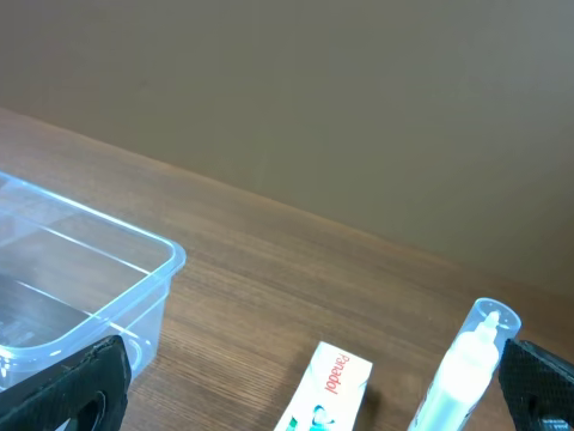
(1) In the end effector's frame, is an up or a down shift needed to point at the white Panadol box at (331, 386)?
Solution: Down.
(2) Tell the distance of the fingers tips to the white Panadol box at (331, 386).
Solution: 23.0 cm.
